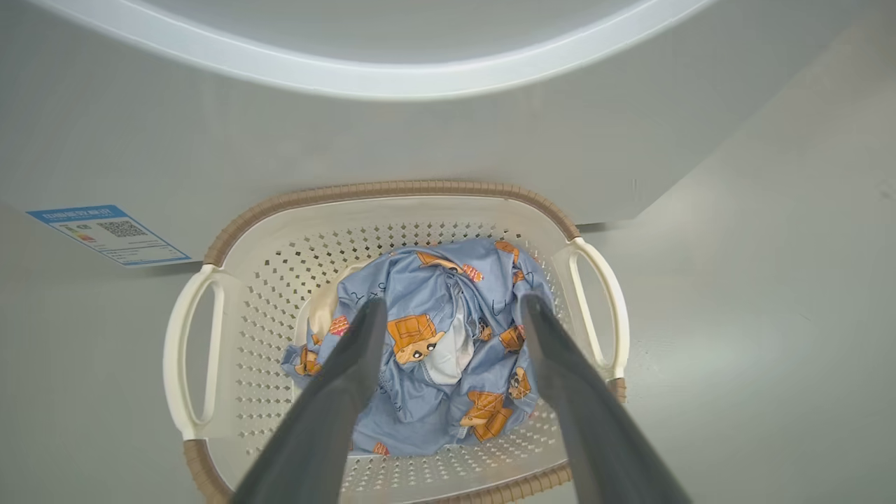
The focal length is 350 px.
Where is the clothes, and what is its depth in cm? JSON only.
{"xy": [427, 294], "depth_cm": 27.9}
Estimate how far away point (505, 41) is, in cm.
18.3
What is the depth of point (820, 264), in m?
0.442
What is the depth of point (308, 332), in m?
0.294
